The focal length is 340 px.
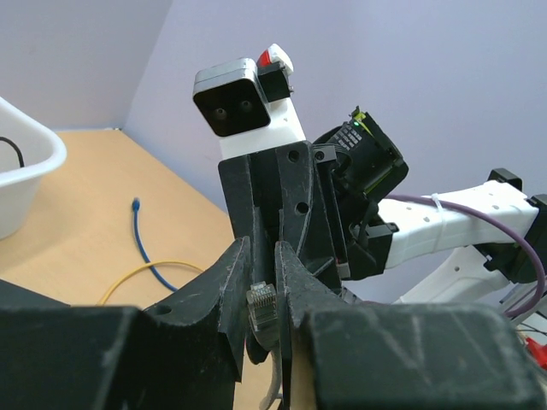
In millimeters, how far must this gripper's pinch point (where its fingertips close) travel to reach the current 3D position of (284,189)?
62

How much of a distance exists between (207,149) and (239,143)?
25.78 inches

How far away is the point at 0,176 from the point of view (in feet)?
1.161

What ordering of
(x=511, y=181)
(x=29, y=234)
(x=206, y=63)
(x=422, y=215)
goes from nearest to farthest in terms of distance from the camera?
(x=422, y=215) < (x=511, y=181) < (x=29, y=234) < (x=206, y=63)

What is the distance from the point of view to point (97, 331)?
32 millimetres

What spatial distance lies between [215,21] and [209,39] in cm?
4.1

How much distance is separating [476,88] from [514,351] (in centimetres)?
75.5

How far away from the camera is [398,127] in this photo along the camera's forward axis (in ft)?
2.319

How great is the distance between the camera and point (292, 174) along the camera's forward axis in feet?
0.670

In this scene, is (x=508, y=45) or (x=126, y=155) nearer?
(x=508, y=45)

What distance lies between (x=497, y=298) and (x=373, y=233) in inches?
19.57

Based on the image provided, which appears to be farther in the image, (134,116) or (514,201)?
(134,116)

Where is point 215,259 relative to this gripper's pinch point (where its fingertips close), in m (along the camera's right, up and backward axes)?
(-0.118, -0.086, -0.540)

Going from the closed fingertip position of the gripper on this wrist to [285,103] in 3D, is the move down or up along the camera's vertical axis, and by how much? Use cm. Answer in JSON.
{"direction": "up", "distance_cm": 9.0}

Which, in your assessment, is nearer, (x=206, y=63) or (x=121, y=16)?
(x=121, y=16)

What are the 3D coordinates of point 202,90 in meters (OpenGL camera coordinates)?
(-0.046, 0.075, -0.208)

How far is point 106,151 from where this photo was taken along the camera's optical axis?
78.5cm

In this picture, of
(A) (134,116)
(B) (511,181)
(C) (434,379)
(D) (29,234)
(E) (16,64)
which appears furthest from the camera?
(A) (134,116)

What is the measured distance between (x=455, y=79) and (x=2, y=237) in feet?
2.651

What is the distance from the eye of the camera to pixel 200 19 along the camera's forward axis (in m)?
0.780

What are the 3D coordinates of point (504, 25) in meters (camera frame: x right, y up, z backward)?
(0.416, 0.336, -0.602)

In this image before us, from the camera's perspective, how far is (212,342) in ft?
0.208

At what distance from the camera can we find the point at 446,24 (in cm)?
63.1

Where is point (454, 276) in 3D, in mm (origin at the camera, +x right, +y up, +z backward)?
(240, -89, -446)

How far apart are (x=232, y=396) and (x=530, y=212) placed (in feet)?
1.314

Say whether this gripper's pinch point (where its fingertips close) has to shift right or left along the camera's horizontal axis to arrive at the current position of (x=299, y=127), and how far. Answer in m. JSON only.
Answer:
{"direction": "right", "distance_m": 0.022}

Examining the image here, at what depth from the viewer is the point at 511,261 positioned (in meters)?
0.402
